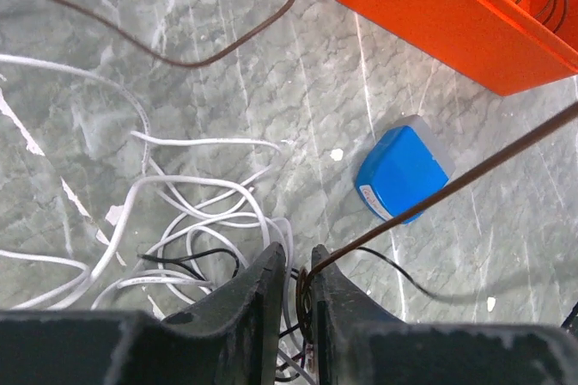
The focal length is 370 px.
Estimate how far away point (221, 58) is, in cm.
17.5
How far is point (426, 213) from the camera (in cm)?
23.4
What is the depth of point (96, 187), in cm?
14.9
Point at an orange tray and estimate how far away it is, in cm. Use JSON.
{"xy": [486, 36], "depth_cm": 20.9}
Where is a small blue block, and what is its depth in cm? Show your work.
Pixel: (408, 167)
Endpoints: (363, 200), (437, 140)
Span in pixels = sqrt((437 - 363)^2 + (200 - 140)^2) = 95 px
Actual span ≈ 5.4 cm
Distance from the camera = focal length * actual span / span in pixels = 370 * 5.4 / 95 = 21.0 cm
